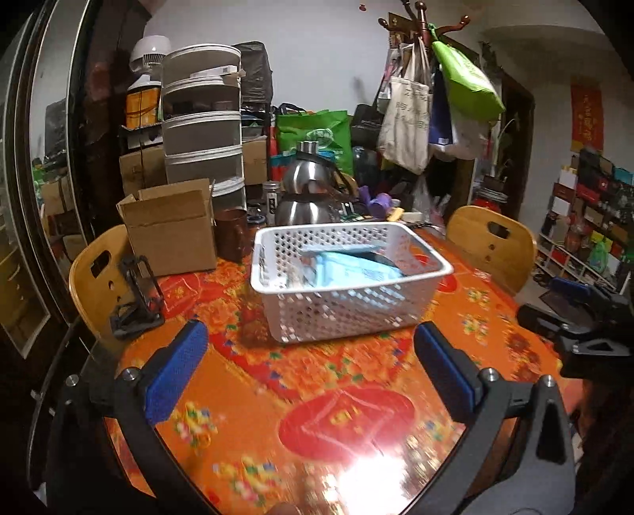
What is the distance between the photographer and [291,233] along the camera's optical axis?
48.3cm

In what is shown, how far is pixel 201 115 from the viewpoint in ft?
1.648

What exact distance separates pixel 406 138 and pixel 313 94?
0.776 m

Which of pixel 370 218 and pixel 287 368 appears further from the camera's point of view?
pixel 370 218

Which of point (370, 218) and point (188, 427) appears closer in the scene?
point (188, 427)

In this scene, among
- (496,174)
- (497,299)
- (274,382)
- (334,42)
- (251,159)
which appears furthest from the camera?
(496,174)

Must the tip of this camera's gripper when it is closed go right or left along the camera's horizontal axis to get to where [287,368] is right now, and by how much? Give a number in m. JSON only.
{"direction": "left", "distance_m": 0.035}

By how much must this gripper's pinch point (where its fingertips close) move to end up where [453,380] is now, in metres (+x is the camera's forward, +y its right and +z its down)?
(-0.062, 0.053, 0.013)

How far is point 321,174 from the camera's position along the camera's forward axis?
555mm

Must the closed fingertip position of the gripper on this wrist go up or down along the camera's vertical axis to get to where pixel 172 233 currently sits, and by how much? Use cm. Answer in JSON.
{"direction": "up", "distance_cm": 7.2}

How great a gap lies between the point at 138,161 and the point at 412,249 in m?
1.143

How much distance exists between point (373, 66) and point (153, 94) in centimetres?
138.9

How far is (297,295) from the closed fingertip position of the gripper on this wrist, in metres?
0.178

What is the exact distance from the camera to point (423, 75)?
739 millimetres

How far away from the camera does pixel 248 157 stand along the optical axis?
1011mm

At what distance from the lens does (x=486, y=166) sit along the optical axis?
183.7 centimetres

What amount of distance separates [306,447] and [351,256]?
0.971ft

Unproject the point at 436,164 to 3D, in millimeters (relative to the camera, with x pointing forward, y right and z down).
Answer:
(1003, 604, -411)

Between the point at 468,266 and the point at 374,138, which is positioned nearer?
the point at 468,266

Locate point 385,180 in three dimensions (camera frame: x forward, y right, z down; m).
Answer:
(1.261, 0.414, -0.386)

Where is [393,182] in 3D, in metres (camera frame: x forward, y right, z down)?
(1.201, 0.436, -0.355)

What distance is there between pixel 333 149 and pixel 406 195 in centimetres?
51.3

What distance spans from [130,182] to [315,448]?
1215 millimetres

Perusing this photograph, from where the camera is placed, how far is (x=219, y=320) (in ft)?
1.356

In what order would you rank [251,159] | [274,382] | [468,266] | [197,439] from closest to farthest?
[197,439], [274,382], [468,266], [251,159]

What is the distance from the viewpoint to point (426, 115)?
78.0cm

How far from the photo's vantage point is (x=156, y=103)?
0.850 m
